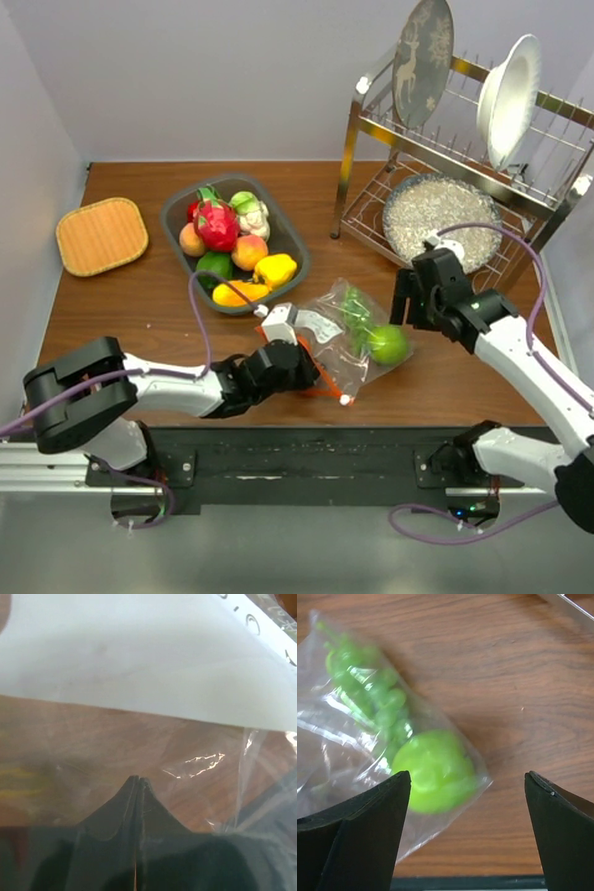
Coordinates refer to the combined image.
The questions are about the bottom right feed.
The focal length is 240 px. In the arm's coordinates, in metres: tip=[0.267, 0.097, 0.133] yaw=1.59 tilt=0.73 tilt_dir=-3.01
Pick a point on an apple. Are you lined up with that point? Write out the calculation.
Apple: at (432, 770)
Where the gripper would land if it went straight down: (478, 745)
Offset right in the image ≈ -0.035 m
Offset up in the image ≈ -0.011 m
Image right, in the arm's axes = (cos(yaw), sin(yaw)) = (cos(1.59), sin(1.59)) = (-0.019, 1.000)
Image up, in the arm's axes = (-sin(yaw), cos(yaw)) = (-1.000, -0.019)
Move = offset right × image right + offset up × image up = -0.035 × (-0.019, 1.000) + (-0.011) × (-1.000, -0.019) = (0.012, -0.035) m
Goal = tip + move = (0.267, 0.097) + (0.012, -0.035) = (0.279, 0.062) m
Distance to move = √(0.012² + (-0.035)²) = 0.037 m
Lined up (within 0.02 m)? 0.037 ≥ 0.02, so no
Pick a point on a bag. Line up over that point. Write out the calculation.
Bag: at (315, 730)
Where the gripper would land if it went straight down: (478, 745)
Offset right in the image ≈ -0.193 m
Offset up in the image ≈ 0.017 m
Image right, in the arm's axes = (cos(yaw), sin(yaw)) = (cos(1.59), sin(1.59)) = (-0.019, 1.000)
Image up, in the arm's axes = (-sin(yaw), cos(yaw)) = (-1.000, -0.019)
Move = offset right × image right + offset up × image up = -0.193 × (-0.019, 1.000) + 0.017 × (-1.000, -0.019) = (-0.013, -0.193) m
Goal = tip + move = (0.267, 0.097) + (-0.013, -0.193) = (0.254, -0.096) m
Distance to move = √((-0.013)² + (-0.193)²) = 0.193 m
Already lined up (within 0.02 m)? 0.193 ≥ 0.02, so no
